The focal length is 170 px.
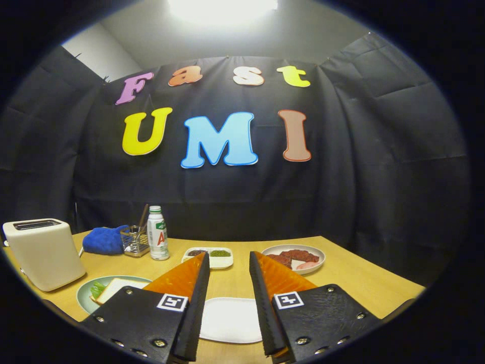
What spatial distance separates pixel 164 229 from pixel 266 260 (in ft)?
1.469

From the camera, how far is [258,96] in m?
0.776

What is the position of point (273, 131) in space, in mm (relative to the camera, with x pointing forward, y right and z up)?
(746, 148, 274)

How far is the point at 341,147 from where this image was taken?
0.719 m

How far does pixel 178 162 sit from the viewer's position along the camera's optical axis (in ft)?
2.402

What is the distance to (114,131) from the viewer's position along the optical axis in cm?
73.9

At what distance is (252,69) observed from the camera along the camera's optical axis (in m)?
0.816

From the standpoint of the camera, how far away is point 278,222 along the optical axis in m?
0.719

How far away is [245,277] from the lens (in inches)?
14.41

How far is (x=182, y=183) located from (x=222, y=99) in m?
0.540

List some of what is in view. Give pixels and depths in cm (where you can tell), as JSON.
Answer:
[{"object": "white bottle", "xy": [158, 234], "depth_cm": 43.5}, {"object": "clear holder", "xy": [135, 241]}, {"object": "blue cloth", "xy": [105, 239], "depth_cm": 37.7}, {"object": "cream toaster", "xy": [44, 253]}, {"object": "small white dish", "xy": [225, 262], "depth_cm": 43.8}, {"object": "white rectangular tray", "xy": [230, 318]}]

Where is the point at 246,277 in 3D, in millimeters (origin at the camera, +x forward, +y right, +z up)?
(366, 16, -289)

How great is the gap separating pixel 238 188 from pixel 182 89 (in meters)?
0.744

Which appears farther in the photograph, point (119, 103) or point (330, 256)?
point (119, 103)

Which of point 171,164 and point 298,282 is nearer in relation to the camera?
point 298,282

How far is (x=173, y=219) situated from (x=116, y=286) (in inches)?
20.03

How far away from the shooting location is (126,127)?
0.744m

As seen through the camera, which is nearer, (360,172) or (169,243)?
(169,243)
